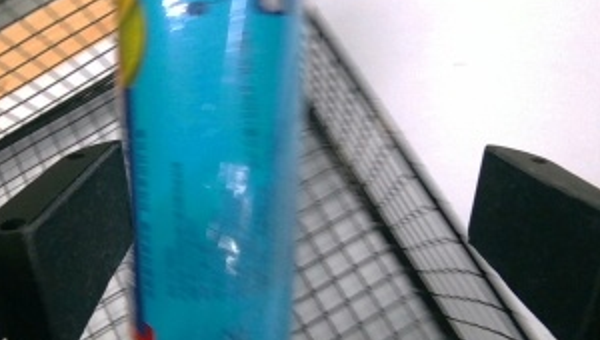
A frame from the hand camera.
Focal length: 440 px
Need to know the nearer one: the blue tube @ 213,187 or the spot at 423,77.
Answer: The blue tube @ 213,187.
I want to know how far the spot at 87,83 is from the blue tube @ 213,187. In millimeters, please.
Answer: 178 mm.
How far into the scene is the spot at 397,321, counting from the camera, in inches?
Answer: 8.8 in.
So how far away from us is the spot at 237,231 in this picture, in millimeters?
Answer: 122 mm.
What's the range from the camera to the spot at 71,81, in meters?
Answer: 0.250 m.
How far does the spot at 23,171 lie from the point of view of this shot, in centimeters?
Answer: 25.1 cm.
